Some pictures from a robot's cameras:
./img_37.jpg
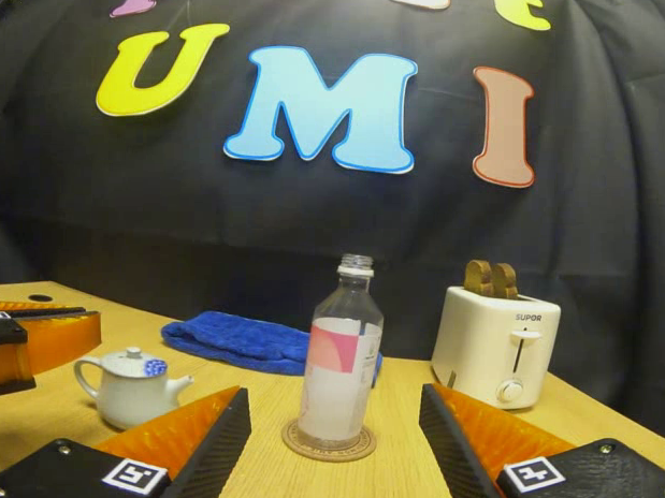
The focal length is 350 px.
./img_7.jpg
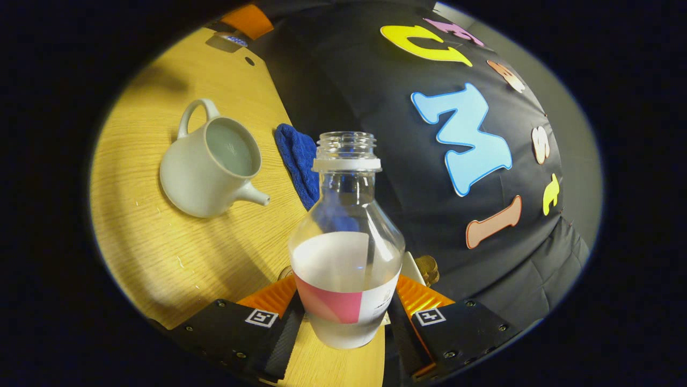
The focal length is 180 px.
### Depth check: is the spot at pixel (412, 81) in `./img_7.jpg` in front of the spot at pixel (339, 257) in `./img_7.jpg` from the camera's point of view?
No.

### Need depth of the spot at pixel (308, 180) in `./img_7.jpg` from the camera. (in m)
0.370 m.

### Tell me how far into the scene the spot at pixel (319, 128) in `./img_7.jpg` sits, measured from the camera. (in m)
0.401 m.

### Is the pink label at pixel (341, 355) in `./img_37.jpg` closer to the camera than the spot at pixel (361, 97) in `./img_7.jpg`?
Yes.

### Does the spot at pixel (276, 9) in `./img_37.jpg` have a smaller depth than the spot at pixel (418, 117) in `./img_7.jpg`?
No.

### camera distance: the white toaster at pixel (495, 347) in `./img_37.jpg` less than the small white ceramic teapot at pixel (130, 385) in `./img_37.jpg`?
No.

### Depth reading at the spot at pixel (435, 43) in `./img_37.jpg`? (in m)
0.577 m.

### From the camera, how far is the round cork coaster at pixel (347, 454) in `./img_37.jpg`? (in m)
0.243 m.

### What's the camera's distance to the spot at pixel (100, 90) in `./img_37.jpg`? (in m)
0.595 m.

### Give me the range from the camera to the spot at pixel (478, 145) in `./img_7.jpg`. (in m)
0.347 m.

